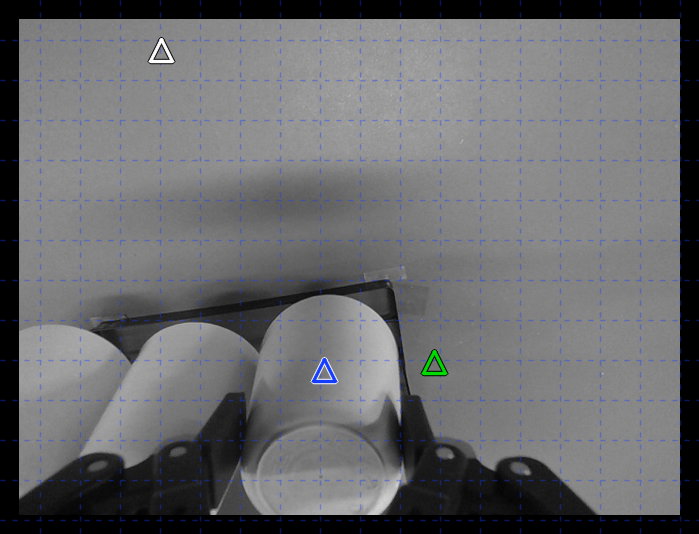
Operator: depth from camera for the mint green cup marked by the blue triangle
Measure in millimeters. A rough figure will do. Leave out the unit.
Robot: 148
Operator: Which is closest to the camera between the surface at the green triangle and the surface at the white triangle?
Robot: surface at the white triangle
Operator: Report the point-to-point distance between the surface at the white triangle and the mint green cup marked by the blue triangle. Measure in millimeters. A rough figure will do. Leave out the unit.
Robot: 223
